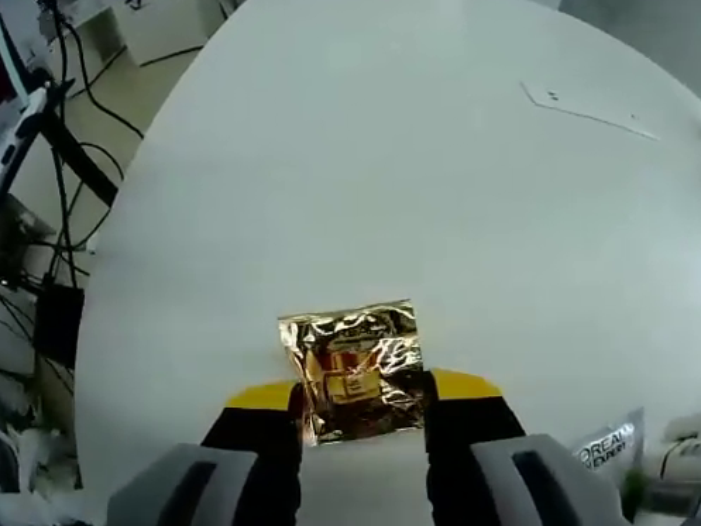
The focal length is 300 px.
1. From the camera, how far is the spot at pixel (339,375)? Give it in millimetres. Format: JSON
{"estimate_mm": 117}
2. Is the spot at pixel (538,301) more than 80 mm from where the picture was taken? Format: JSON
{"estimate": true}
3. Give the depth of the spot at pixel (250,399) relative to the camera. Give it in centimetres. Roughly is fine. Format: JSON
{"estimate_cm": 9}
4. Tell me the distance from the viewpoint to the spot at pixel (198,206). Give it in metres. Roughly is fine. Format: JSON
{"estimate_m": 0.22}
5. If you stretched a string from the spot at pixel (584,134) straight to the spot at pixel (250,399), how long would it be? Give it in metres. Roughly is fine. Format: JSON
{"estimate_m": 0.39}
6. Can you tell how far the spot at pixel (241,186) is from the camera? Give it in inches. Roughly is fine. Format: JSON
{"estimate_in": 9}
